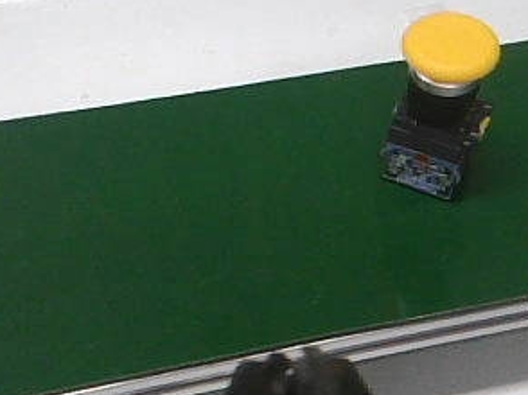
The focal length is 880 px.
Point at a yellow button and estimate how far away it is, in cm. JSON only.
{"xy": [448, 47], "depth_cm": 32.9}
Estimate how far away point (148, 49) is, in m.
0.56
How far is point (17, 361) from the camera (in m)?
0.33
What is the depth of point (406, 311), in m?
0.35
